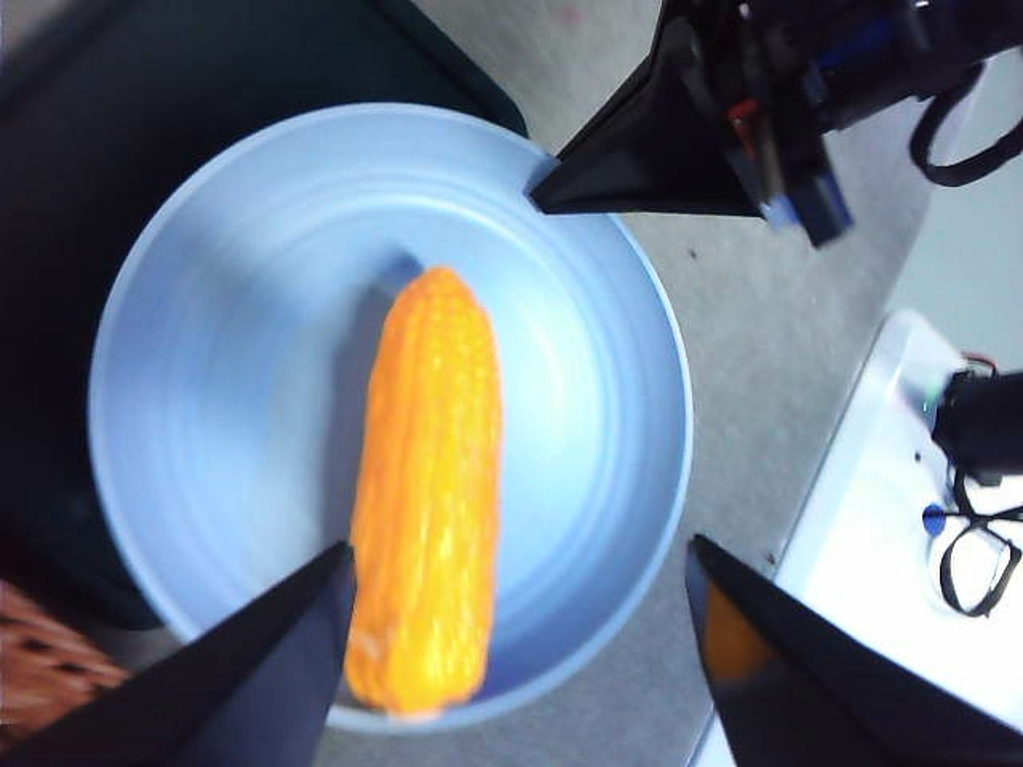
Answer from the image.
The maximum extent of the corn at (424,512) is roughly 14.1 cm.
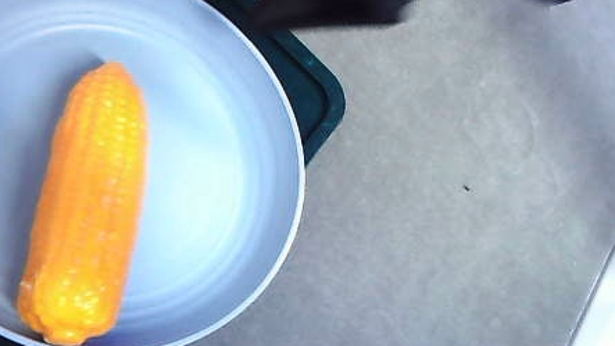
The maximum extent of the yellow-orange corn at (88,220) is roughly 13.9 cm.
